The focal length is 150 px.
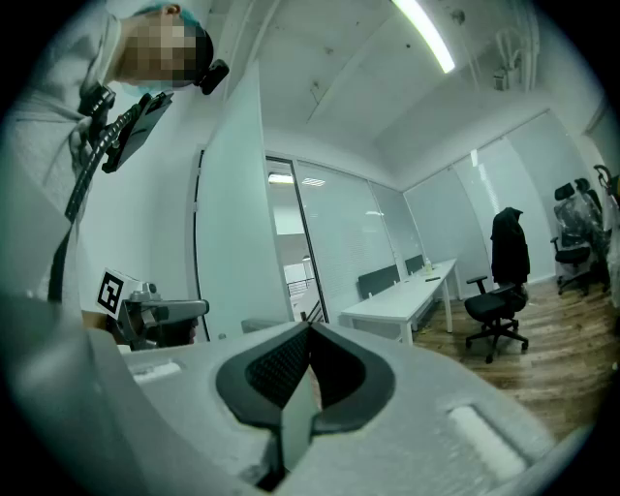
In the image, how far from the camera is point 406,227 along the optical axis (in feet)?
7.507

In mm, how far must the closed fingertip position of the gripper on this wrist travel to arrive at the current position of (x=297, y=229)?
1127

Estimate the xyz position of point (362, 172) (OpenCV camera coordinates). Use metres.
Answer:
(0.740, -1.136, 2.035)

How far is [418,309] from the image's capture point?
774mm

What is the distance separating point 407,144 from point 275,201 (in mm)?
2969

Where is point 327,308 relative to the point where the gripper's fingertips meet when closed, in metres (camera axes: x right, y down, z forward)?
(0.117, 0.449, 1.027)

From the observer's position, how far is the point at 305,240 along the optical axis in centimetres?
121.0

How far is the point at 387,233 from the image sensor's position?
1891mm

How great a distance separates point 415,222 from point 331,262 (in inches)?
90.45

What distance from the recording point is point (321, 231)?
4.321ft

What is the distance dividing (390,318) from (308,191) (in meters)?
1.262

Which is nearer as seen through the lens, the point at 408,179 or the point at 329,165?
the point at 329,165

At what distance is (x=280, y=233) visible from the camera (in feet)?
3.650

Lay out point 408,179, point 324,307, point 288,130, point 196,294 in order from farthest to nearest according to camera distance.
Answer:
point 408,179 > point 288,130 > point 324,307 > point 196,294

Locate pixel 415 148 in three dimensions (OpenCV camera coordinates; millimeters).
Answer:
(1954, -1912, 2184)

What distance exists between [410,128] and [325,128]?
1802 mm

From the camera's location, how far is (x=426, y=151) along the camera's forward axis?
2035 millimetres

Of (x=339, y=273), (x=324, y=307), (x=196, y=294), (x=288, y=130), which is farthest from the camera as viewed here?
(x=288, y=130)

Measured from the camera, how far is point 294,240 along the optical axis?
1.162 m

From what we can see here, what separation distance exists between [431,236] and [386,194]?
3.914 ft

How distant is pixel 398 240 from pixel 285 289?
7.284 feet

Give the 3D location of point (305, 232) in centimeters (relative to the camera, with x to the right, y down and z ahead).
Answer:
(-7.5, -12.0, 123.7)

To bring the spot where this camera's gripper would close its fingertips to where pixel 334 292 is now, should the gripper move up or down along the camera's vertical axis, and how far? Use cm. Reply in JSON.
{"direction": "down", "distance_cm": 33.4}

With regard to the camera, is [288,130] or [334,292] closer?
[334,292]

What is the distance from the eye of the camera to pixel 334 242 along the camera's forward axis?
1.368 metres

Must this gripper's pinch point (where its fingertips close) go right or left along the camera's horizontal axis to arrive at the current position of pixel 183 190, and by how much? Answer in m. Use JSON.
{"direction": "left", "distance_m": 0.903}

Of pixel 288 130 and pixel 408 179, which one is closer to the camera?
pixel 288 130
